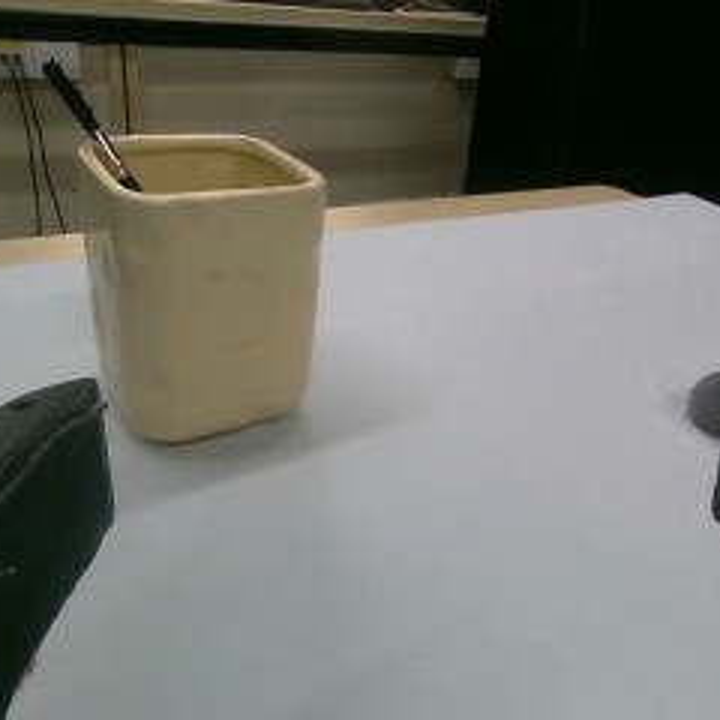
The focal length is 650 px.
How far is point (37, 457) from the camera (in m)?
0.070
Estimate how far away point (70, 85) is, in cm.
25.1
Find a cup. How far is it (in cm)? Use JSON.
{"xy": [205, 244], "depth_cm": 22.7}
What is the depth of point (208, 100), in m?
1.494
